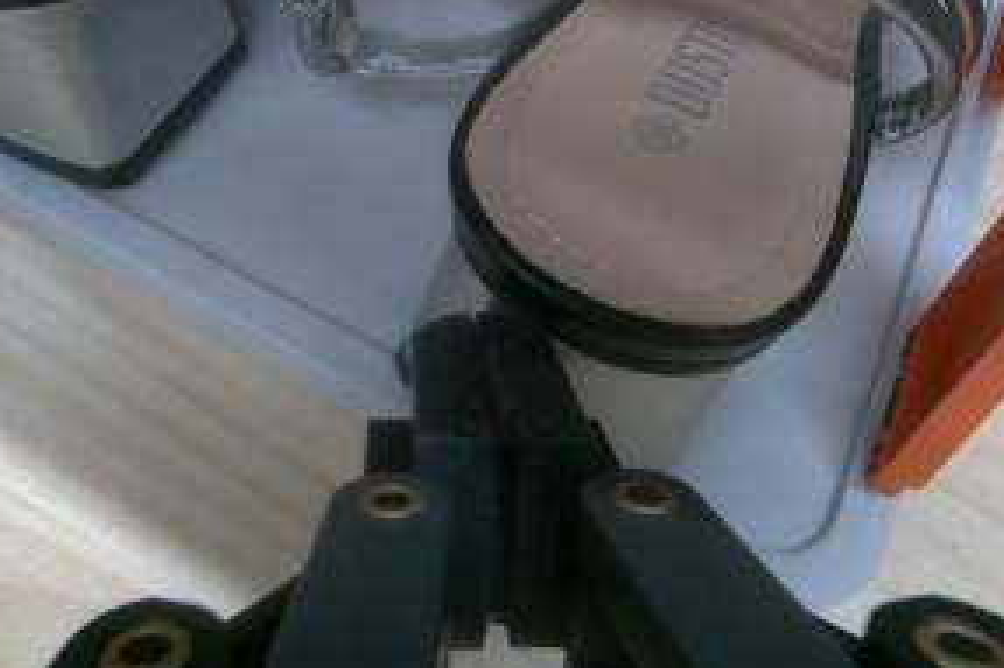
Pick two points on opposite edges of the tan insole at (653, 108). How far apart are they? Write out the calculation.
Actual size ≈ 4.4 cm
Edges: (534, 49), (838, 201)
Size in the image = √((838 - 534)² + (201 - 49)²) = 340 px
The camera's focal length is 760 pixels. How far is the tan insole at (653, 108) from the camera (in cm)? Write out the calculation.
Depth = focal length × actual size / size in the image = 760 × 4.4 / 340 = 9.8 cm
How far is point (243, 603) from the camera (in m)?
0.132
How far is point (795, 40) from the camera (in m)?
0.115
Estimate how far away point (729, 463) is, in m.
0.134
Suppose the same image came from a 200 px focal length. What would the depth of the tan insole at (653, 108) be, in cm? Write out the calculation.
Depth = focal length × actual size / size in the image = 200 × 4.4 / 340 = 2.6 cm
